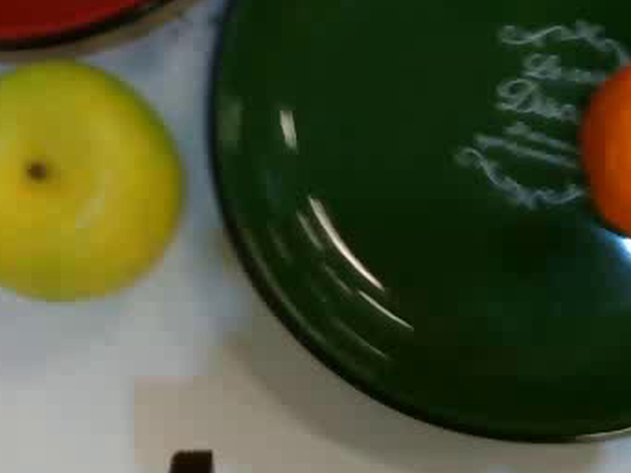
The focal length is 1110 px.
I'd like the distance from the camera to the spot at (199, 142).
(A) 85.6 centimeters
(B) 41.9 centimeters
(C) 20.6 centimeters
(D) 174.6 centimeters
B
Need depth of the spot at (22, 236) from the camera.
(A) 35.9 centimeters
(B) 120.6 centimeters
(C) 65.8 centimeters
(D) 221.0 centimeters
A
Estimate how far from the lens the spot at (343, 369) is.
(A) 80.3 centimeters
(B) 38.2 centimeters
B
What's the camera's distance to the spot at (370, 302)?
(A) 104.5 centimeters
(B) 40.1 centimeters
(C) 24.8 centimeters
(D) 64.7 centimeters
B
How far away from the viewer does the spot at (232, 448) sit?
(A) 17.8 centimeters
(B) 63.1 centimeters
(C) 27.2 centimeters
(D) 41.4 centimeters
D
